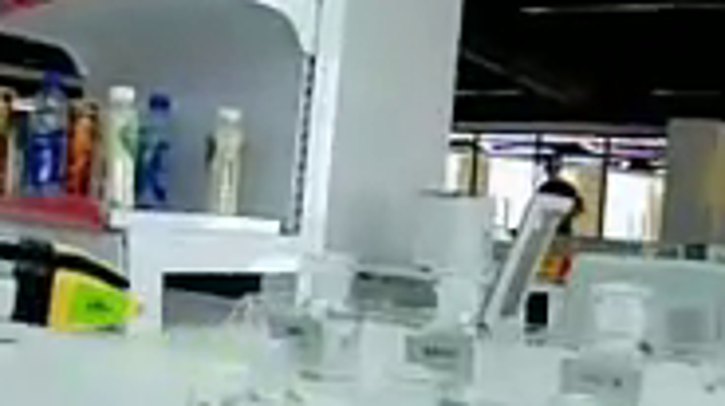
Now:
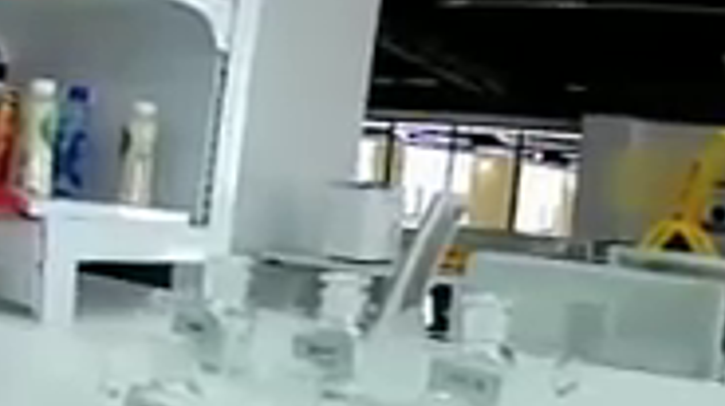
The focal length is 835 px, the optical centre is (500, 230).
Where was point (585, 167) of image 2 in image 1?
[672, 172]
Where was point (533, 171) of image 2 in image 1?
[620, 179]
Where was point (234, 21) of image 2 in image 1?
[319, 23]
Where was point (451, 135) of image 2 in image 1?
[536, 146]
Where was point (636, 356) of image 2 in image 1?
out of view
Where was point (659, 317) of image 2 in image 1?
out of view
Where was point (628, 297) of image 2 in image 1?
out of view
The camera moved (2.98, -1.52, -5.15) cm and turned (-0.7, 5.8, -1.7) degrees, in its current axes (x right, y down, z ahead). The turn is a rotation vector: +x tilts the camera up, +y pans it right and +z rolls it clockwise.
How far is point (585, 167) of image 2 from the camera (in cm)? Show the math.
In image 1: (672, 172)
Lens distortion: small
Without the rotation = (672, 172) rotated by (0.7, -5.8, 1.7) degrees = (587, 167)
Parallax in x = 587 - 585 = 2 px, too small to triangulate
Depth by eye ≈ 576.5 cm
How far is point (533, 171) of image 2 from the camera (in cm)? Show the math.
In image 1: (620, 179)
Lens distortion: small
Without the rotation = (620, 179) rotated by (0.7, -5.8, 1.7) degrees = (536, 172)
Parallax in x = 536 - 533 = 3 px, too small to triangulate
Depth by eye ≈ 582.8 cm
